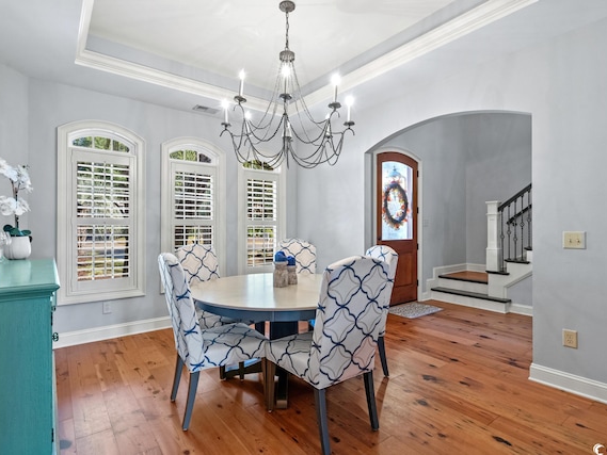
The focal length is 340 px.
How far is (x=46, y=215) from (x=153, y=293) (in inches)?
52.5

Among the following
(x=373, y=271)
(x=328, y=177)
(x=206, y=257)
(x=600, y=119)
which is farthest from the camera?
(x=328, y=177)

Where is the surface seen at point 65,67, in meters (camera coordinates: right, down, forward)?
(-2.12, -1.42, 3.02)

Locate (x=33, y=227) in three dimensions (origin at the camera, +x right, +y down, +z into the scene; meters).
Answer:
(-2.59, 0.00, 3.25)

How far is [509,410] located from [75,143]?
4433 mm

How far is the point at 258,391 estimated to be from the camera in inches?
99.6

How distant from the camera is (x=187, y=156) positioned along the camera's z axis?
4245 mm

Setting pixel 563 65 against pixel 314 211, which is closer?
pixel 563 65

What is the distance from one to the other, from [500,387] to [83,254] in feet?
13.0

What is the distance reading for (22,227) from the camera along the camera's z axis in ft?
10.3

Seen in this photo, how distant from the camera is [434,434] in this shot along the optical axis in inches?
79.4

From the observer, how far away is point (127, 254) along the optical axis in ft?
12.4

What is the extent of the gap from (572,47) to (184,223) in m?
3.98

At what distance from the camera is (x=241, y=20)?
2.82 m

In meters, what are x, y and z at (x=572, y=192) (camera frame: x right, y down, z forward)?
(1.96, -0.26, 2.54)

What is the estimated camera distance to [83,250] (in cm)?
352

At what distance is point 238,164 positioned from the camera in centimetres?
461

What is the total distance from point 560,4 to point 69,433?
4.04m

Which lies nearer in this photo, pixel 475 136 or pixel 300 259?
pixel 300 259

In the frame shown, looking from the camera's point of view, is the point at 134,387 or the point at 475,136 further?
the point at 475,136

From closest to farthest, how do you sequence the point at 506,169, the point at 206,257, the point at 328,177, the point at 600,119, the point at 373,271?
the point at 373,271 < the point at 600,119 < the point at 206,257 < the point at 328,177 < the point at 506,169

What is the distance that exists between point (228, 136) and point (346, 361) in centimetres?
350

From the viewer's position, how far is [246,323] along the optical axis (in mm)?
3432
